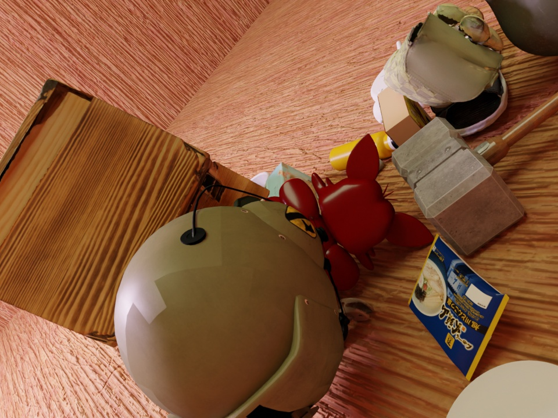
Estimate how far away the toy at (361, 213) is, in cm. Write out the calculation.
Edges: (287, 179), (353, 285)
Actual span ≈ 16.0 cm
Apparent span = √((353 - 287)² + (285 - 179)²) = 125 px
Focal length ≈ 530 px
Distance from the camera = focal length × actual span / apparent span = 530 × 16.0 / 125 = 67.8 cm
